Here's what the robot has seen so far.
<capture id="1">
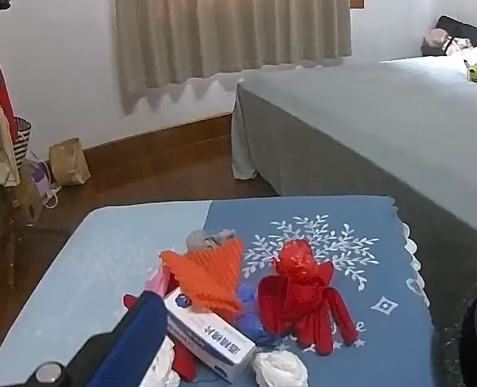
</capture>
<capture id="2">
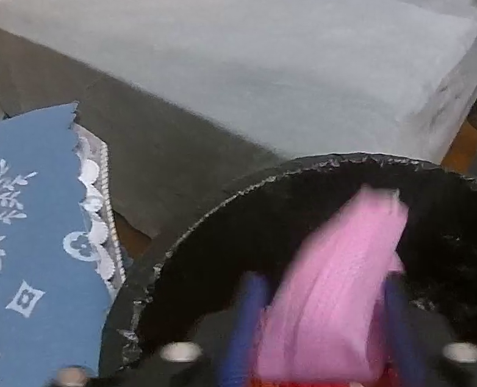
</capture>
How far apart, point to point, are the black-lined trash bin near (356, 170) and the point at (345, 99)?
23.3 cm
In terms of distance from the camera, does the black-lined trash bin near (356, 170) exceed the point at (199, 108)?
No
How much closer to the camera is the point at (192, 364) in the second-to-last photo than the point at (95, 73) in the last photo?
28.7 cm
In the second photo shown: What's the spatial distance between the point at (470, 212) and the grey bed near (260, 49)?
46.9 cm
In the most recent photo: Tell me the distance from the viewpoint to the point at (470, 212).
27.1 cm
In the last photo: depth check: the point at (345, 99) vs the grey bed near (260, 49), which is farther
The grey bed near (260, 49)
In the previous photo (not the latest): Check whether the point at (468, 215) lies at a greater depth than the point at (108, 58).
No
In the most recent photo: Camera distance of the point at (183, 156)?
60.4 cm
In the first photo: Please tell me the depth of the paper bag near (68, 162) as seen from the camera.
212.6 cm
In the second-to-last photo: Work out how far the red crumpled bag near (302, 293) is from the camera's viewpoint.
40.8 cm
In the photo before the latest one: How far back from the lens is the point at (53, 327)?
47.4 cm
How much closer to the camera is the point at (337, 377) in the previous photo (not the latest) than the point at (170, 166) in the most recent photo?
29.1 cm
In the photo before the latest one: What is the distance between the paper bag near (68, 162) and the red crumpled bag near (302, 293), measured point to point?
207.0 cm
